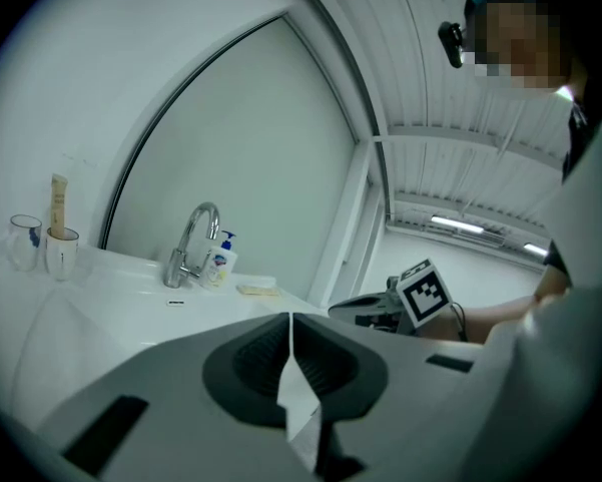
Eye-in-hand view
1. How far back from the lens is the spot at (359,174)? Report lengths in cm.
The depth is 158.0 centimetres.
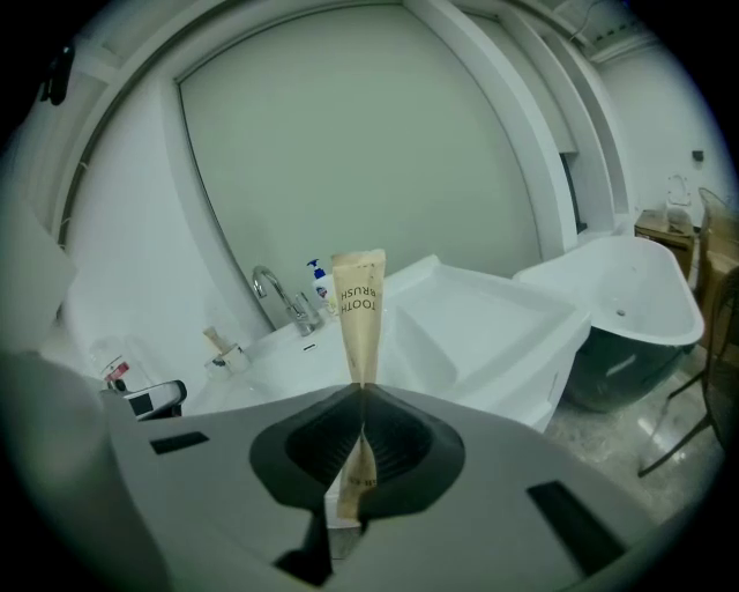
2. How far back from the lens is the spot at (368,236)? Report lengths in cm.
The depth is 68.3 centimetres.
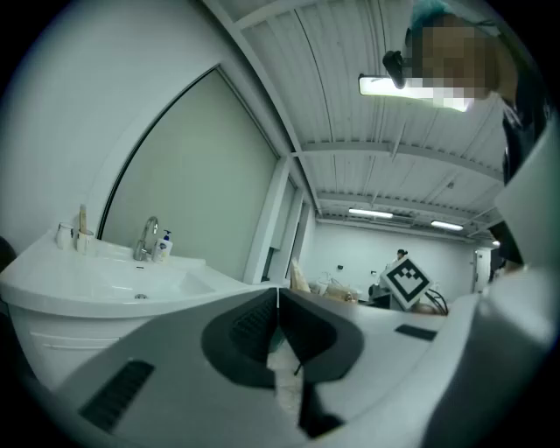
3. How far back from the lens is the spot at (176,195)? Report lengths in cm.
The depth is 81.9 centimetres.
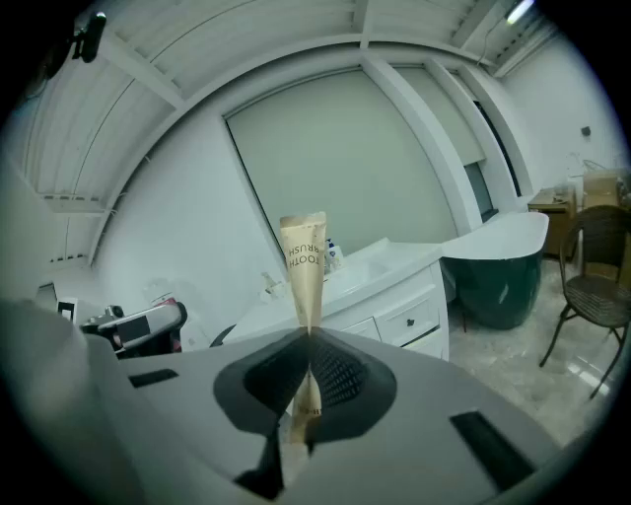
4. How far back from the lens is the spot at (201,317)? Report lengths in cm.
The depth is 104.5 centimetres.
